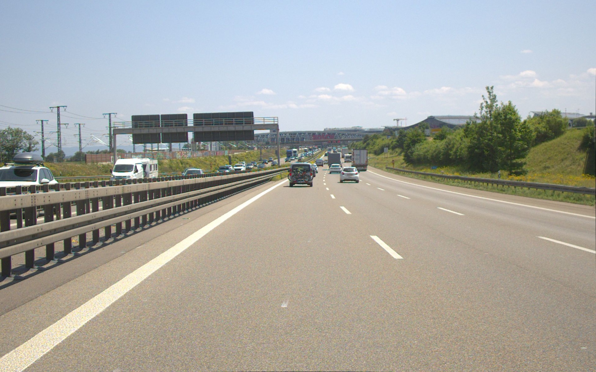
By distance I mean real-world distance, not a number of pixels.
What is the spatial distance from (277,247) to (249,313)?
9.17m

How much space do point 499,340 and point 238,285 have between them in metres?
4.91

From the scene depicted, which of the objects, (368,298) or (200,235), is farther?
(200,235)

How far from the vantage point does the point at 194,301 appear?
11894 millimetres

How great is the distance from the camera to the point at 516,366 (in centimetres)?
816

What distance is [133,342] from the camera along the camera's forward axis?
9.08 meters

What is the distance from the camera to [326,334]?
31.5ft

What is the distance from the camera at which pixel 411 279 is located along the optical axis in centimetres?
1447

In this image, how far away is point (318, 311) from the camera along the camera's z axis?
1126 centimetres

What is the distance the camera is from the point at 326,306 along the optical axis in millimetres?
11607

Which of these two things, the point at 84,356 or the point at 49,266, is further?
the point at 49,266

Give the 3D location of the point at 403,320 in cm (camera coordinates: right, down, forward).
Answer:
(108, 138, 1065)

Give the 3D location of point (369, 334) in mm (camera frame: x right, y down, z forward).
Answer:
(670, 1380, 9710)

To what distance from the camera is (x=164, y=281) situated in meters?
14.0

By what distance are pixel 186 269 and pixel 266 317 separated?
5.10m

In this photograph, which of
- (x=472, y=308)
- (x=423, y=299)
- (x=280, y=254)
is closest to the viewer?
(x=472, y=308)

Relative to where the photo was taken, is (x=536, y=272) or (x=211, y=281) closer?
(x=211, y=281)

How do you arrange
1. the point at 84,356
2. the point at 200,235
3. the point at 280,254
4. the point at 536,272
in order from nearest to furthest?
1. the point at 84,356
2. the point at 536,272
3. the point at 280,254
4. the point at 200,235

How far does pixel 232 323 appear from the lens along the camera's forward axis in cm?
1033

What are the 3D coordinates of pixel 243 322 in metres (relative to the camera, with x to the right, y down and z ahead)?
(-0.51, 1.35, 10.34)

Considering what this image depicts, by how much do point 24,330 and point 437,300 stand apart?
4753 mm

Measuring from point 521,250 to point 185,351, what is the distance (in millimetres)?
12086

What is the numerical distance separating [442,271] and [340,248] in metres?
4.19
